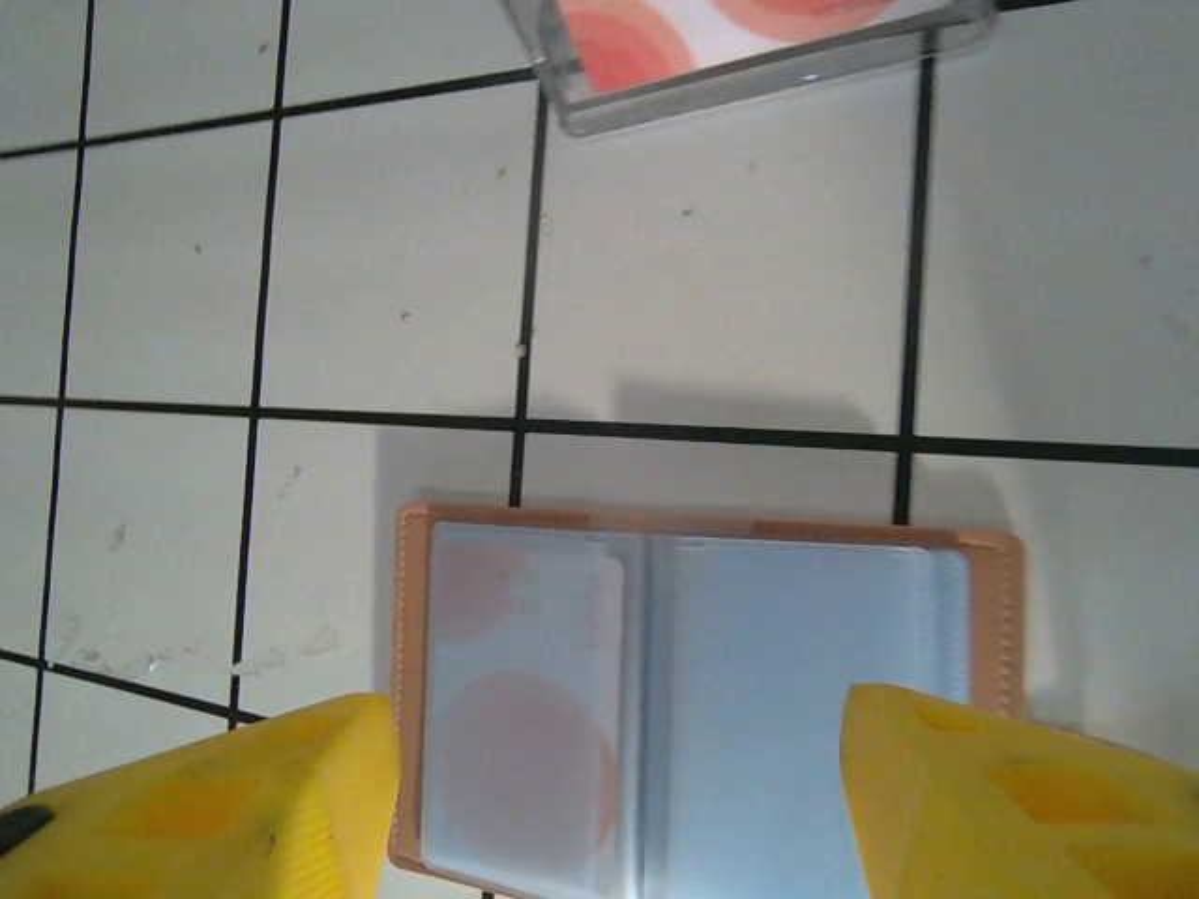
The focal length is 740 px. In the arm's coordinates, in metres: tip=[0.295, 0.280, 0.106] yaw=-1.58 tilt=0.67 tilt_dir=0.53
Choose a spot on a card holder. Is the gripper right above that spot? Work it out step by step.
Card holder: at (622, 682)
Where the gripper would land: (754, 636)
Error right in the picture ~ -0.033 m
Error up in the picture ~ -0.012 m
Picture right, in the arm's axes = (cos(yaw), sin(yaw)) = (cos(-1.58), sin(-1.58)) = (-0.009, -1.000)
Picture up, in the arm's axes = (-sin(yaw), cos(yaw)) = (1.000, -0.009)
Move = error right * picture right + error up * picture up = -0.033 * (-0.009, -1.000) + (-0.012) * (1.000, -0.009) = (-0.012, 0.033) m
Goal = tip + move = (0.295, 0.280) + (-0.012, 0.033) = (0.283, 0.313) m
Distance to move = sqrt((-0.012)**2 + 0.033**2) = 0.035 m
Lined up (within 0.02 m)? 0.035 >= 0.02, so no
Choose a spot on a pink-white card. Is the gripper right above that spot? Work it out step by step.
Pink-white card: at (634, 42)
Where the gripper would land: (754, 636)
Error right in the picture ~ -0.019 m
Error up in the picture ~ 0.142 m
Picture right, in the arm's axes = (cos(yaw), sin(yaw)) = (cos(-1.58), sin(-1.58)) = (-0.009, -1.000)
Picture up, in the arm's axes = (-sin(yaw), cos(yaw)) = (1.000, -0.009)
Move = error right * picture right + error up * picture up = -0.019 * (-0.009, -1.000) + 0.142 * (1.000, -0.009) = (0.142, 0.018) m
Goal = tip + move = (0.295, 0.280) + (0.142, 0.018) = (0.437, 0.298) m
Distance to move = sqrt(0.142**2 + 0.018**2) = 0.143 m
Lined up (within 0.02 m)? 0.143 >= 0.02, so no
